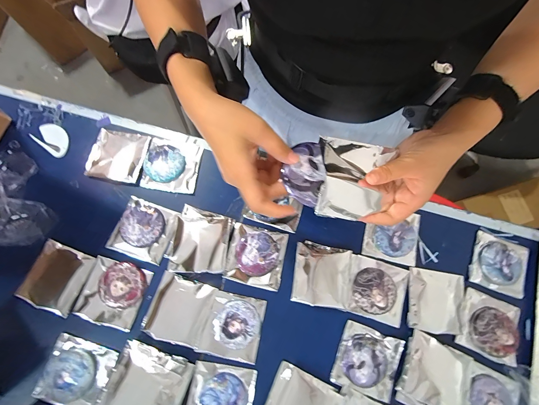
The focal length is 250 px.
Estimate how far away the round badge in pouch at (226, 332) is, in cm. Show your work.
Opposite edges: (236, 294), (222, 358)
Physical size ≈ 10.4 cm
Apparent size = √((236 − 222)² + (358 − 294)²) = 66 px
Depth = focal length × physical size ÷ apparent size = 250 × 10.4 ÷ 66 = 39.4 cm
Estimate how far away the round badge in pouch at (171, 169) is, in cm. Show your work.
Opposite edges: (143, 161), (198, 171)
Physical size ≈ 10.3 cm
Apparent size = √((198 − 143)² + (171 − 161)²) = 56 px
Depth = focal length × physical size ÷ apparent size = 250 × 10.3 ÷ 56 = 46.0 cm
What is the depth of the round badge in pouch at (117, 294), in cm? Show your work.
Opposite edges: (125, 261), (99, 324)
Physical size ≈ 11.1 cm
Apparent size = √((125 − 99)² + (324 − 261)²) = 68 px
Depth = focal length × physical size ÷ apparent size = 250 × 11.1 ÷ 68 = 40.8 cm
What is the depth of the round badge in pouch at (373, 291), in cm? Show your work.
Opposite edges: (380, 261), (368, 318)
Physical size ≈ 9.8 cm
Apparent size = √((380 − 368)² + (318 − 261)²) = 58 px
Depth = focal length × physical size ÷ apparent size = 250 × 9.8 ÷ 58 = 42.2 cm
